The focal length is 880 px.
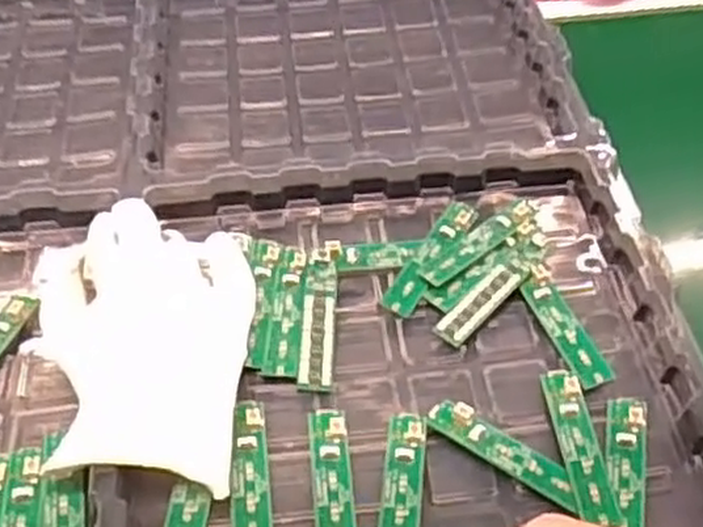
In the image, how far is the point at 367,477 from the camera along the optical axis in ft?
1.33

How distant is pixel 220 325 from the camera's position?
44.4 centimetres

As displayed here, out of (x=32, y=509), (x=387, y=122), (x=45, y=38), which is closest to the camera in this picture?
(x=32, y=509)

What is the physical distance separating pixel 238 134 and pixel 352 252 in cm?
13.2

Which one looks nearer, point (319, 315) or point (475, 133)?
point (319, 315)

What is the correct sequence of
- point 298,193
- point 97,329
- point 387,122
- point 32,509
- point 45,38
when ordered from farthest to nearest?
point 45,38
point 387,122
point 298,193
point 97,329
point 32,509

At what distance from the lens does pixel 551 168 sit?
0.52 meters

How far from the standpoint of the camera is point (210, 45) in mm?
639

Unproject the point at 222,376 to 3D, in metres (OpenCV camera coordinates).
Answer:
(-0.062, 0.054, 0.422)

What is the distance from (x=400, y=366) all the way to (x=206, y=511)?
12.3 centimetres

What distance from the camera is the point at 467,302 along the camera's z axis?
0.47 m

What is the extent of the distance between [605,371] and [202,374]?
0.649ft

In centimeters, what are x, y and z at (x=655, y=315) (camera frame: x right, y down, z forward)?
(15.4, 2.6, 44.4)

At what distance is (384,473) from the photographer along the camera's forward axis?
40.0 centimetres

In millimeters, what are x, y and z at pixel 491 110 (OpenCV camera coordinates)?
(92, -101, 580)

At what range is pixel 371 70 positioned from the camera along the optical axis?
2.023 ft

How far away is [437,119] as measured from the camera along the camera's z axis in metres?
0.58

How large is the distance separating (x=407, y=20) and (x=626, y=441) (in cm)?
37.1

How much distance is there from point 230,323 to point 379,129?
0.623ft

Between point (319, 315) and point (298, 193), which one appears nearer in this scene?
point (319, 315)

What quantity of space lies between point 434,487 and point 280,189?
0.20 metres

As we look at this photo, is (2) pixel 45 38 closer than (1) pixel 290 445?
No

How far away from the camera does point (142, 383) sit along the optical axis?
1.371 feet
